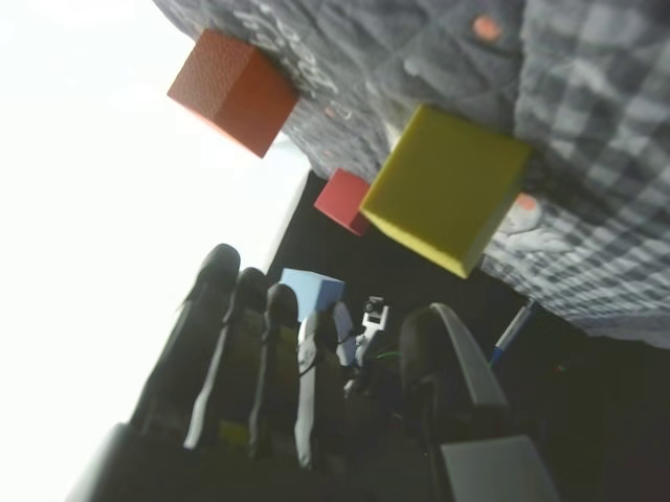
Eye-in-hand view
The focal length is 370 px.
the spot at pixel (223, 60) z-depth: 207 millimeters
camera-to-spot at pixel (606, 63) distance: 80 millimeters
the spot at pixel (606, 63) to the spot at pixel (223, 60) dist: 200 millimeters
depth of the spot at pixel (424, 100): 142 millimeters
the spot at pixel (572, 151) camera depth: 116 millimeters
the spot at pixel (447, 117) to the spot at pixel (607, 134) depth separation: 42 millimeters
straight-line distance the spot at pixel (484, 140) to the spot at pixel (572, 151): 32 millimeters
